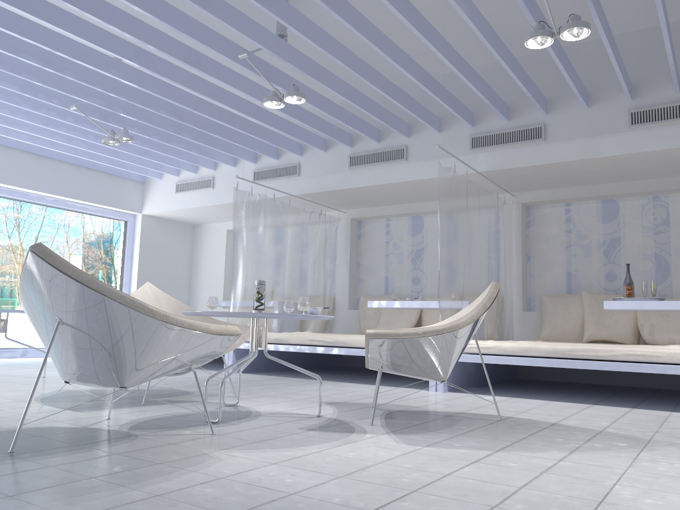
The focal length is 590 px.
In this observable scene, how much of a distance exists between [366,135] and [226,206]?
2431 mm

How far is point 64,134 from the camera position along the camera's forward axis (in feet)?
21.9

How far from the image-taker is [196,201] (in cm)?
781

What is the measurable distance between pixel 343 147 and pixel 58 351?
4647mm

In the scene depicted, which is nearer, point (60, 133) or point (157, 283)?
point (60, 133)

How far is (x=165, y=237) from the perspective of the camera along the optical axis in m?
8.73

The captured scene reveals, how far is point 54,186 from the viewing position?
288 inches

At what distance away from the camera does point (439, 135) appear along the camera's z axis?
5.95 metres

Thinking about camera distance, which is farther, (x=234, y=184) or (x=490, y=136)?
(x=234, y=184)

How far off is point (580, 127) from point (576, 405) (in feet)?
8.26

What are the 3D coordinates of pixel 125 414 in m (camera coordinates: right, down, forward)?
(-1.10, 0.82, 3.04)

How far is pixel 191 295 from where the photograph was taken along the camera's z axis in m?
9.08

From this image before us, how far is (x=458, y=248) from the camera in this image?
5.09 metres

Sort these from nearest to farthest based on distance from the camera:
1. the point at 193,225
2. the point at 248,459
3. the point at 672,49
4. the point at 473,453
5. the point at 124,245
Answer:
the point at 248,459
the point at 473,453
the point at 672,49
the point at 124,245
the point at 193,225

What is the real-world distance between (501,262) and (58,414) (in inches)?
173

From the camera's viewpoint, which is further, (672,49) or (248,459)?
(672,49)

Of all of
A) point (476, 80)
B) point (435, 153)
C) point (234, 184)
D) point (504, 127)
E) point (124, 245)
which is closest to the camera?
point (476, 80)

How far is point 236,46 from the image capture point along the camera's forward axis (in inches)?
177

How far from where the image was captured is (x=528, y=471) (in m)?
2.04

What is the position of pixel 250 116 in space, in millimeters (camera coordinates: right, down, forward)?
(-858, -1329, 5654)

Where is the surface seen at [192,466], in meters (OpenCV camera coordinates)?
(-0.49, 0.71, 1.96)

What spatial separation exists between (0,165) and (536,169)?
19.3ft

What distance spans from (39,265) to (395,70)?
4556 mm
